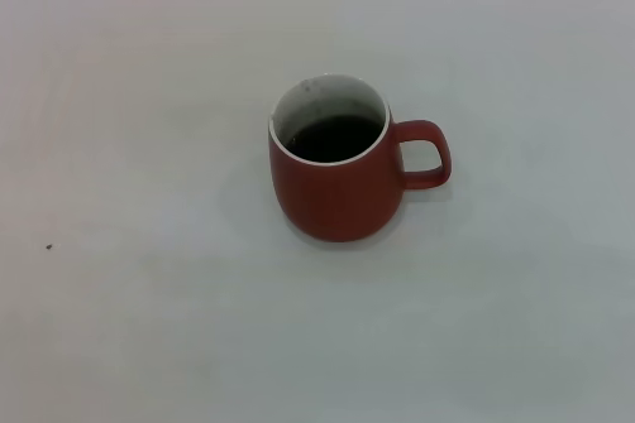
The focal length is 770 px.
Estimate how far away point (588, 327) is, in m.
0.53
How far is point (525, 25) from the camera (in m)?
0.67
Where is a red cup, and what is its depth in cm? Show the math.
Pixel: (342, 201)
Edge pixels: (299, 83), (393, 213)
Size in the image = √((393 - 299)² + (213 - 83)²) = 160 px
Real size ≈ 11.0 cm
Depth = focal length × real size / size in the image = 770 × 11.0 / 160 = 52.9 cm
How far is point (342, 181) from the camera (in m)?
0.50
